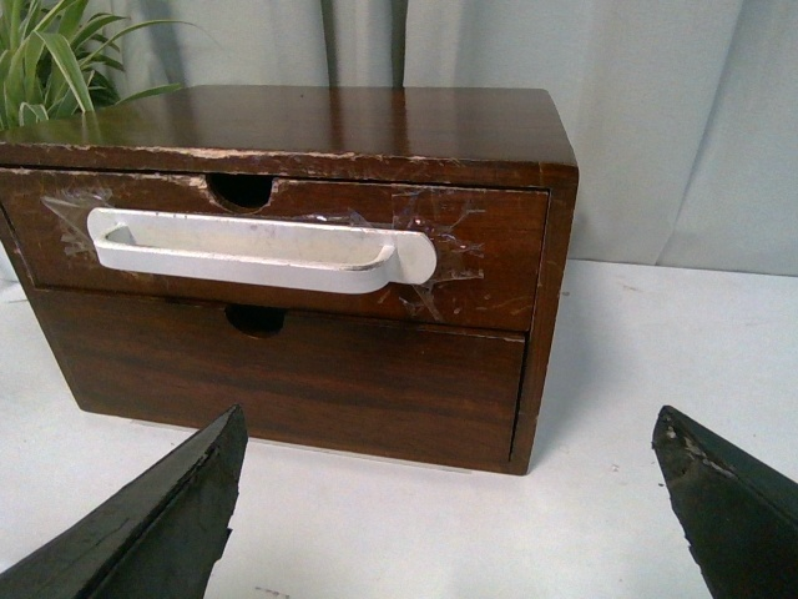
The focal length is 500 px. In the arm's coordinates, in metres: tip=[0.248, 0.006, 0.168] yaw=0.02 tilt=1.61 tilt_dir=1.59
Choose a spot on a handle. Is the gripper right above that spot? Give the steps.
Handle: pixel (397, 261)
Going straight down, the gripper lands: below the image
Gap right in the image ~ -0.011 m
Gap up in the image ~ 0.162 m
Image right, in the arm's axes = (cos(yaw), sin(yaw)) = (cos(0.02), sin(0.02)) = (1.000, 0.020)
Image up, in the arm's axes = (-sin(yaw), cos(yaw)) = (-0.020, 1.000)
Move = gap right * image right + gap up * image up = -0.011 * (1.000, 0.020) + 0.162 * (-0.020, 1.000) = (-0.014, 0.162) m
New position = tip + move = (0.248, 0.006) + (-0.014, 0.162) = (0.234, 0.168) m
Length of the move = sqrt((-0.014)**2 + 0.162**2) = 0.163 m
Lined up (within 0.02 m)? 0.163 >= 0.02, so no
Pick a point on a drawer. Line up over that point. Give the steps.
Drawer: pixel (486, 231)
Going straight down, the gripper lands: below the image
Gap right in the image ~ 0.035 m
Gap up in the image ~ 0.158 m
Image right, in the arm's axes = (cos(yaw), sin(yaw)) = (cos(0.02), sin(0.02)) = (1.000, 0.020)
Image up, in the arm's axes = (-sin(yaw), cos(yaw)) = (-0.020, 1.000)
Move = gap right * image right + gap up * image up = 0.035 * (1.000, 0.020) + 0.158 * (-0.020, 1.000) = (0.032, 0.159) m
New position = tip + move = (0.248, 0.006) + (0.032, 0.159) = (0.280, 0.165) m
Length of the move = sqrt(0.032**2 + 0.159**2) = 0.162 m
Lined up already (within 0.02 m)? 0.162 >= 0.02, so no
